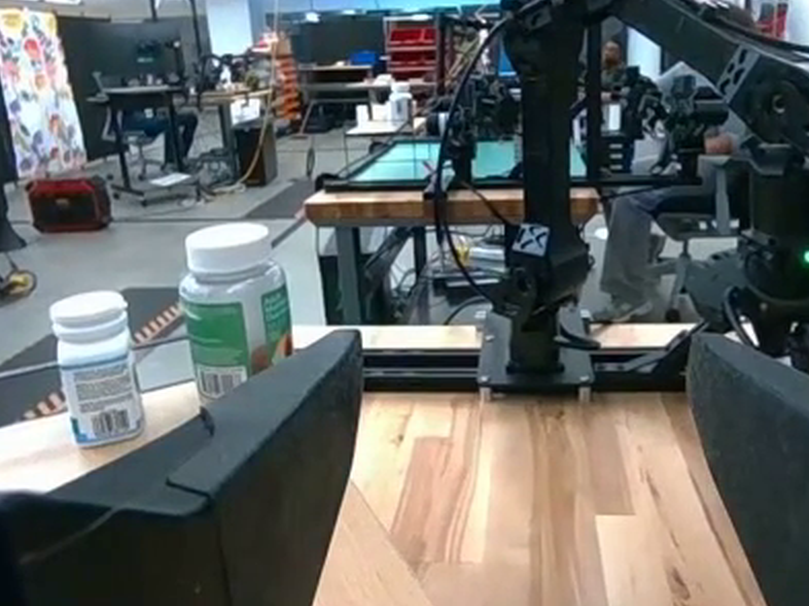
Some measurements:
[request] left or right of the jaws: the small white bottle near (99, 384)
a. left b. right
[reply] a
[request] left or right of the jaws: the cap near (215, 254)
a. right b. left
[reply] b
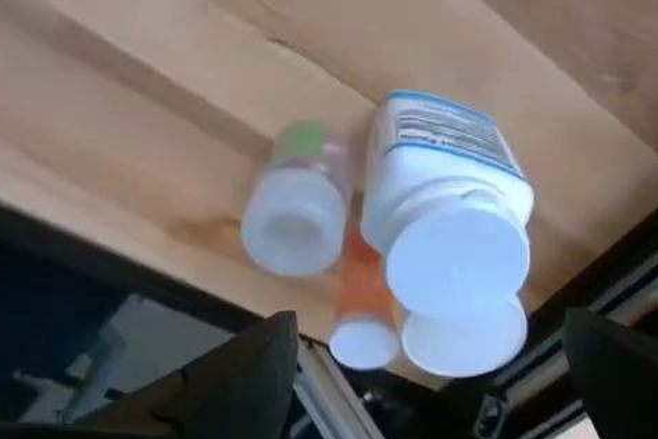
[request] left or right of the jaws: the small white bottle near (297, 206)
a. right b. left
[reply] b
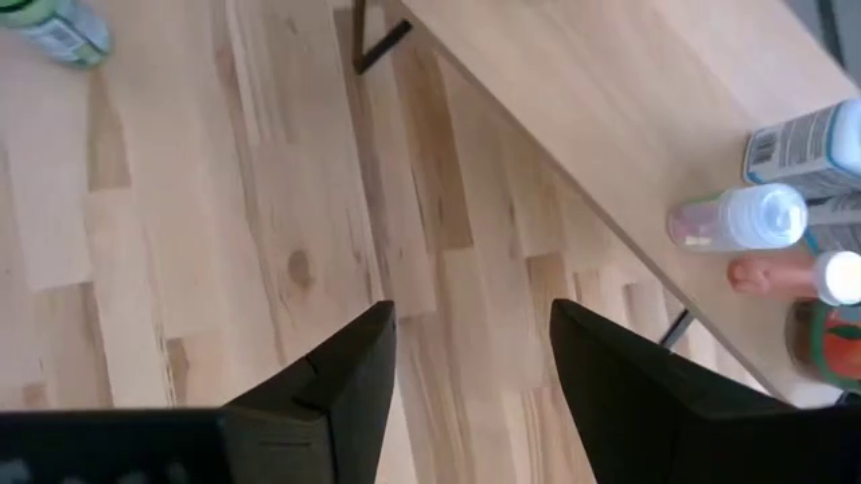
[request] left or right of the jaws: the green-labelled bottle near (61, 24)
a. left b. right
[reply] a
